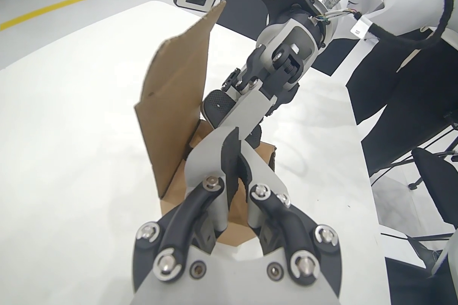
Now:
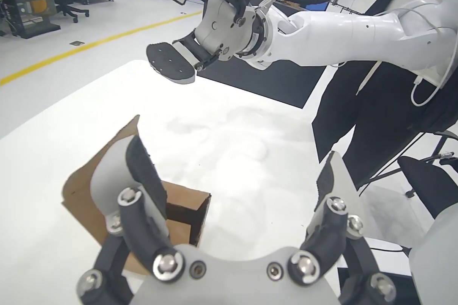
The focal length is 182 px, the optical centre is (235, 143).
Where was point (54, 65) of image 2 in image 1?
[56, 12]
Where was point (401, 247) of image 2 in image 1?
[406, 236]
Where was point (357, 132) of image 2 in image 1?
[386, 113]
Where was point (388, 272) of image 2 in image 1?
[393, 258]
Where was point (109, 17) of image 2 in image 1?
out of view
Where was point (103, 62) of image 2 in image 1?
[109, 13]
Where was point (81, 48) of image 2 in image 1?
out of view
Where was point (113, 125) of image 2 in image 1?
[134, 70]
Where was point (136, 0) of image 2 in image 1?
out of view
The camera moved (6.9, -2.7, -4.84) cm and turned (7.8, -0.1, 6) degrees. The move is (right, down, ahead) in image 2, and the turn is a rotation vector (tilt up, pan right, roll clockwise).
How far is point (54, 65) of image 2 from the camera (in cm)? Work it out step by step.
Match in image 1: (56, 12)
Lens distortion: too large to triangulate
Depth ≈ 151.2 cm
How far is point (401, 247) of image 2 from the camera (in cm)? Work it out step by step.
Match in image 1: (406, 236)
Lens distortion: too large to triangulate
Depth ≈ 68.7 cm
